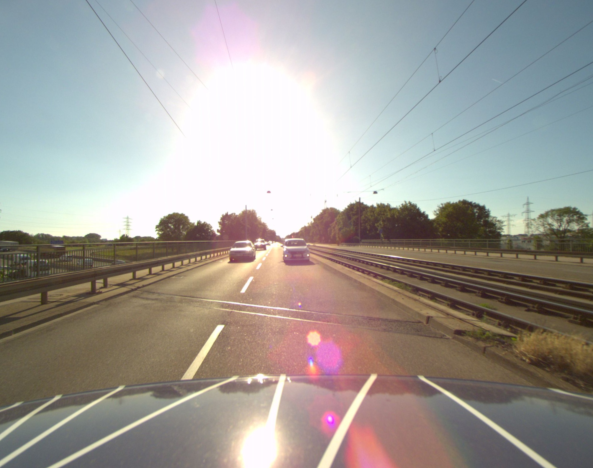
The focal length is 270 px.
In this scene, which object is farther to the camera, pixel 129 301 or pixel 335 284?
pixel 335 284

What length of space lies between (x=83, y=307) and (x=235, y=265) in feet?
33.6

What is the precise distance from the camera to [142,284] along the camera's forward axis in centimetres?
957

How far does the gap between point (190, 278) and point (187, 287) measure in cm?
231

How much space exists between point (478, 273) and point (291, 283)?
7627mm

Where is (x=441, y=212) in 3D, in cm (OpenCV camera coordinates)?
(3797, -568, 7324)

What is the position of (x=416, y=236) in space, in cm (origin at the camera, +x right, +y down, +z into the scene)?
(2297, 50, 5336)

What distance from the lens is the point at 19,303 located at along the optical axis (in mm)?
5034

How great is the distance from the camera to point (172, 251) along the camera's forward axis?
2212cm

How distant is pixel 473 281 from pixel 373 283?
3635 mm

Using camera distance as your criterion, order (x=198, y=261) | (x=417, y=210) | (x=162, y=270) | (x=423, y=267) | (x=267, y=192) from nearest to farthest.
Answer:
1. (x=423, y=267)
2. (x=162, y=270)
3. (x=198, y=261)
4. (x=267, y=192)
5. (x=417, y=210)

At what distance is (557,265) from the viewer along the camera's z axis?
15786mm

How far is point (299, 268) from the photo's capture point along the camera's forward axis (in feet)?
44.7

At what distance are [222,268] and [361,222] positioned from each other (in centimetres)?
5782

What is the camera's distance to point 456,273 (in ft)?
33.2

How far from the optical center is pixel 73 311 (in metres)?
5.92

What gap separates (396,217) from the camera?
53.7 meters

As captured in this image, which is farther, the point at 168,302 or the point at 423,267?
the point at 423,267

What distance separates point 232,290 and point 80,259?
26.9ft

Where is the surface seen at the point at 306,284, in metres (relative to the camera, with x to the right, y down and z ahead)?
(0.29, 1.72, 9.06)

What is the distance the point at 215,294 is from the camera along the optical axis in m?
8.09

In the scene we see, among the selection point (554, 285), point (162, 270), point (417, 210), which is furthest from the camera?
point (417, 210)

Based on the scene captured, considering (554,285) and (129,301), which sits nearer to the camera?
(129,301)
